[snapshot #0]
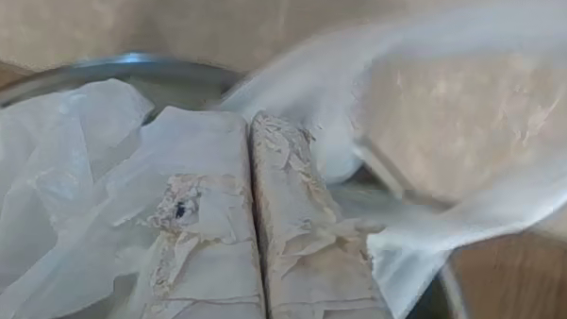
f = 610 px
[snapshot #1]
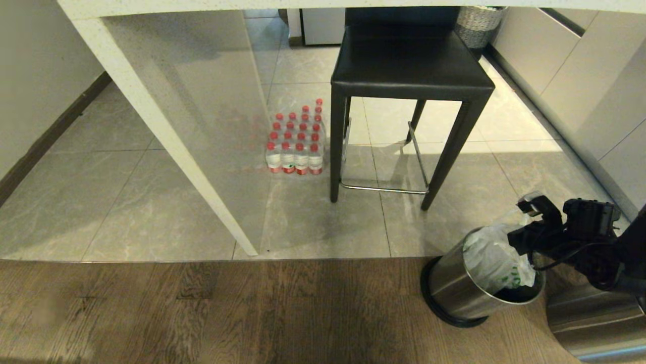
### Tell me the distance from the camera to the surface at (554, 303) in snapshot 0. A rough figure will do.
52 centimeters

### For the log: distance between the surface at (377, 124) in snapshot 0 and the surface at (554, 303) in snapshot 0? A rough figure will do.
20 centimeters

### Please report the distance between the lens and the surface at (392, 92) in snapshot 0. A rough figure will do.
50 centimeters

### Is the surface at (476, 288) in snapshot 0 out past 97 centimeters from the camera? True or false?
False

